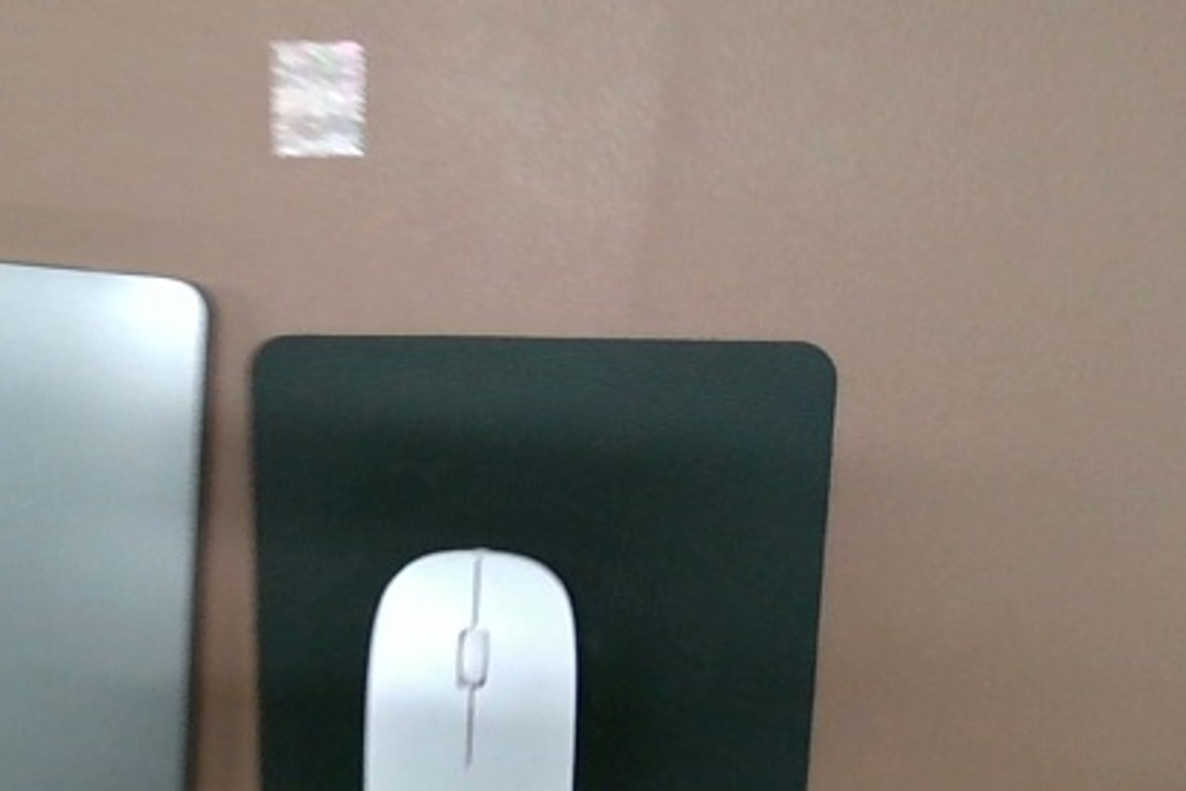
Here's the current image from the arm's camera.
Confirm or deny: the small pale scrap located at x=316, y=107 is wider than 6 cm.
no
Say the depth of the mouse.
31.5 cm
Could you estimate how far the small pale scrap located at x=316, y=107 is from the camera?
30.0 cm
